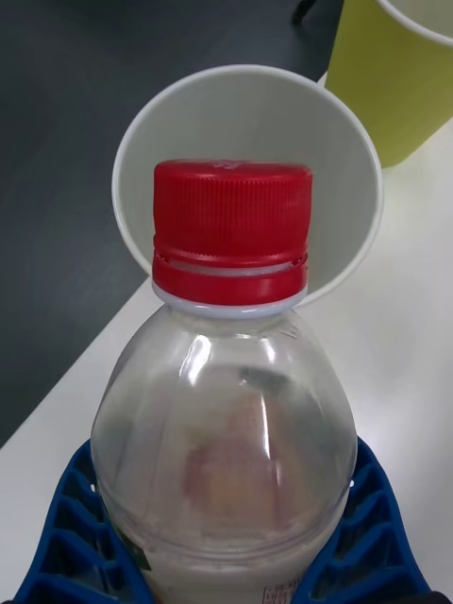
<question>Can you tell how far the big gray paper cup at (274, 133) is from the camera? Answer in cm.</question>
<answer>36.6 cm.</answer>
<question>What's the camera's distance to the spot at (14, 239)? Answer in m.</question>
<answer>1.311 m.</answer>
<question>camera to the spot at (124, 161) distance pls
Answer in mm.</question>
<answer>287 mm.</answer>
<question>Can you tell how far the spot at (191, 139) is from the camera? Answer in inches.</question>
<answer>14.3 in.</answer>
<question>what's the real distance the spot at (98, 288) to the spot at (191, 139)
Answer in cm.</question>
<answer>99.5 cm.</answer>
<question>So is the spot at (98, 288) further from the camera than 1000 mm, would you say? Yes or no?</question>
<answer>Yes.</answer>
